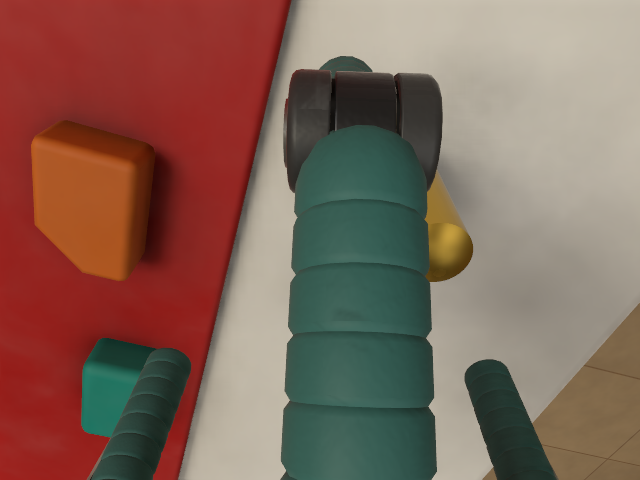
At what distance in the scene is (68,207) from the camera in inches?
7.08

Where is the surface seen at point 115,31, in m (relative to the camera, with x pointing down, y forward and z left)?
(-0.076, 0.165, 0.075)

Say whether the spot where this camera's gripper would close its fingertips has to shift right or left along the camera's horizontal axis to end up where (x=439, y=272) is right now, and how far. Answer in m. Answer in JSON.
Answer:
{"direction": "right", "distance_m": 0.034}

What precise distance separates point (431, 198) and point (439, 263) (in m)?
0.023

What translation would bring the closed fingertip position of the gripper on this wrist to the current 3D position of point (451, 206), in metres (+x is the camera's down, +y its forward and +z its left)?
(-0.026, 0.017, -0.039)

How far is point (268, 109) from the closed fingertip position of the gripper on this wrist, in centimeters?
9.3

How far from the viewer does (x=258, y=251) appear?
0.225m

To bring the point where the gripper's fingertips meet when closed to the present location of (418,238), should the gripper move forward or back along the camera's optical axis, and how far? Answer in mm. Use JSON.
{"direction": "back", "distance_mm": 88}

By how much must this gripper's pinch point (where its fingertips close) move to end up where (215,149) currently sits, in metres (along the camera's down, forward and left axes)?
(-0.053, 0.059, 0.047)

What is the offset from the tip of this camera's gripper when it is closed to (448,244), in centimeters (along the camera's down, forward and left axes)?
(-1.4, 0.5, -3.5)

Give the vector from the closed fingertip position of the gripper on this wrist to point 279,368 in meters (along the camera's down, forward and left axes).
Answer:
(0.061, 0.140, 0.028)

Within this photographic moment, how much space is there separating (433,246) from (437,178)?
39mm

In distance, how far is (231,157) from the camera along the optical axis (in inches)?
7.50

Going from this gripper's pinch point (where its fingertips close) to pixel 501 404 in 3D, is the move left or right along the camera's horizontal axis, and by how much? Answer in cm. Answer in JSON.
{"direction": "right", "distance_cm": 4.7}

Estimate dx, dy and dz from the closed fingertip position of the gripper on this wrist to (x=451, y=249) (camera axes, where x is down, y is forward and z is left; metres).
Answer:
(-0.013, 0.006, -0.036)

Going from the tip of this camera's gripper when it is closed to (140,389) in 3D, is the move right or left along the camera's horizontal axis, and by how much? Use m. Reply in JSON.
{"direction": "left", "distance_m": 0.054}

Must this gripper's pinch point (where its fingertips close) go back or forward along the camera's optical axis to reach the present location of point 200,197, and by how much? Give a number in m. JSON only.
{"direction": "forward", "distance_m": 0.071}

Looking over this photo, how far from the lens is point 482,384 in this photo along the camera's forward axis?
13.5 centimetres

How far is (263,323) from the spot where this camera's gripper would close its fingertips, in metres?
0.130
